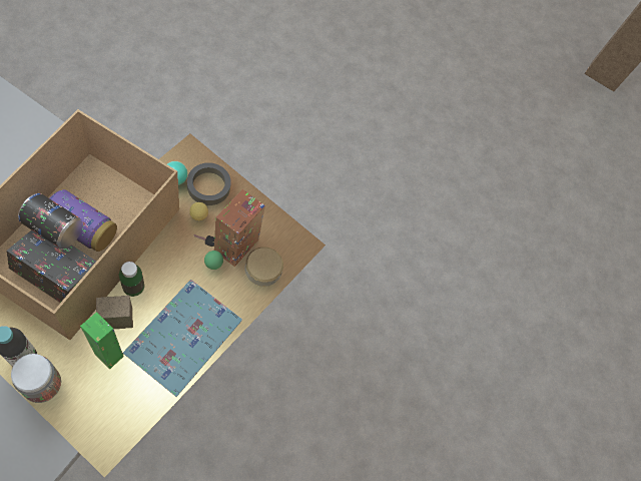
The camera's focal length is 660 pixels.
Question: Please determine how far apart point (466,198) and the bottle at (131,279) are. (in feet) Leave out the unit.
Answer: 5.6

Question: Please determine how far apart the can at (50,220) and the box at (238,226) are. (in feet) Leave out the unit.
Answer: 1.2

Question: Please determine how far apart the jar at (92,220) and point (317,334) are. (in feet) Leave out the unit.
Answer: 3.7

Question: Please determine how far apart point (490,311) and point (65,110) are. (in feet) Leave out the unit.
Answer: 6.0

